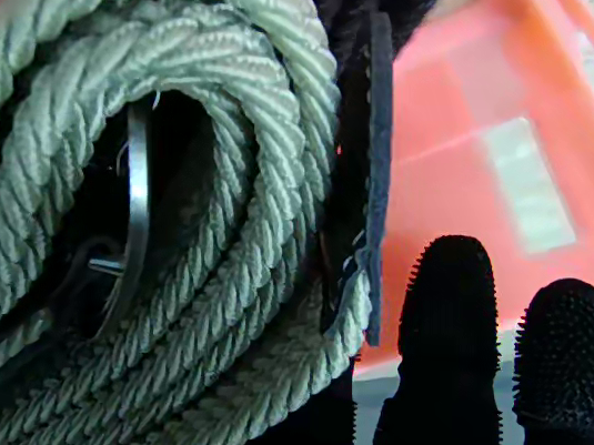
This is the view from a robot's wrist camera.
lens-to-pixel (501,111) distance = 163 mm.
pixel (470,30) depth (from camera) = 163 mm.
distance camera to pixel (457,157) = 163 mm.
